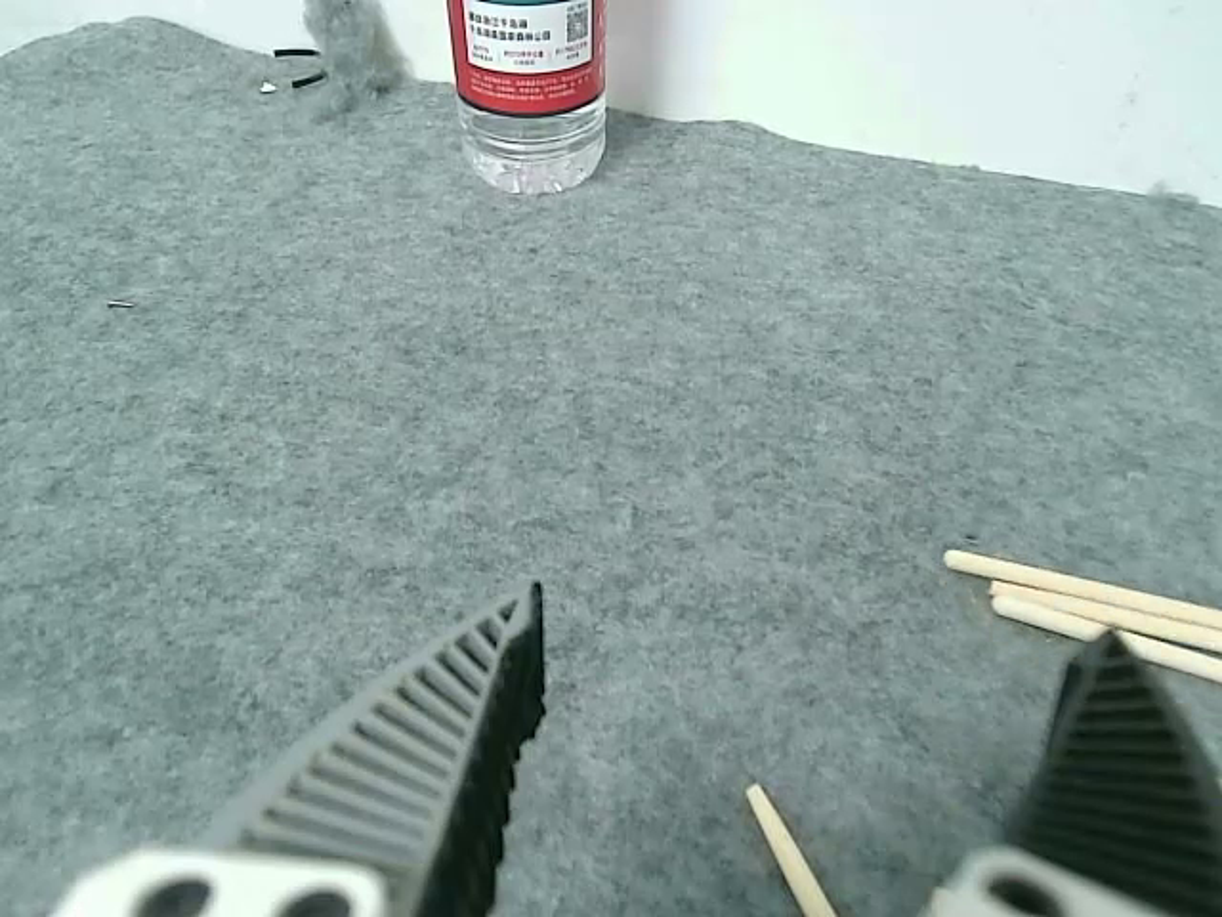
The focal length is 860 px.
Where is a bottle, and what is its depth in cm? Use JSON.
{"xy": [527, 56], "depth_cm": 32.2}
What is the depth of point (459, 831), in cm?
8.6
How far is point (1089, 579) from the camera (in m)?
0.235
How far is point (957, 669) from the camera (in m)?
0.216
